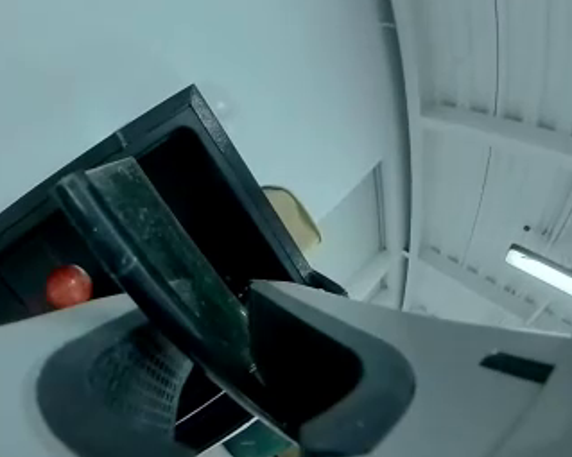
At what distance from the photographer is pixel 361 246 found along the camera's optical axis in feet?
9.952

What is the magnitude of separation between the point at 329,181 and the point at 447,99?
1149 mm

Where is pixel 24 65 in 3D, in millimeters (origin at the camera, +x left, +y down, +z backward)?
(780, -454, -467)

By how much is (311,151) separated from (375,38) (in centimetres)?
88.7

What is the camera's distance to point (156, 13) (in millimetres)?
650

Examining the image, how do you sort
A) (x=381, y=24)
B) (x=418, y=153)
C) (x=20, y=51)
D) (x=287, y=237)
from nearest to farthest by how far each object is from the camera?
(x=287, y=237), (x=20, y=51), (x=381, y=24), (x=418, y=153)

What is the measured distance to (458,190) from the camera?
7.893ft

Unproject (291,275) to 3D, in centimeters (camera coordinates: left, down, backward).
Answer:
(-0.8, 6.5, -39.5)

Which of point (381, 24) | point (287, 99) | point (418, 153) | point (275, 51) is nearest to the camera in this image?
point (275, 51)

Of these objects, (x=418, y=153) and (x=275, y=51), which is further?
(x=418, y=153)

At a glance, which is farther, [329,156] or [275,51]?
[329,156]

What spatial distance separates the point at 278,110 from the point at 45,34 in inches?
40.16

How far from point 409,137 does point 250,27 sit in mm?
1683

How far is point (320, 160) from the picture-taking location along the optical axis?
159.1 centimetres

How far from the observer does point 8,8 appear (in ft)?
1.112

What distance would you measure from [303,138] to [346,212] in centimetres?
116.3

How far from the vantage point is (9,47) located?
40.9 centimetres

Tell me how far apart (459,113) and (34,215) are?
91.93 inches

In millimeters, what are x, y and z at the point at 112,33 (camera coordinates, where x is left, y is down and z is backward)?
(545, -614, -594)

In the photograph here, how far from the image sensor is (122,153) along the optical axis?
24.3 centimetres

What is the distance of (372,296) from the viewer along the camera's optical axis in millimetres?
4195

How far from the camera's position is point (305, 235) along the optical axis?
16.09 inches

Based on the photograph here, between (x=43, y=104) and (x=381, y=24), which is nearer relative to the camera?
(x=43, y=104)
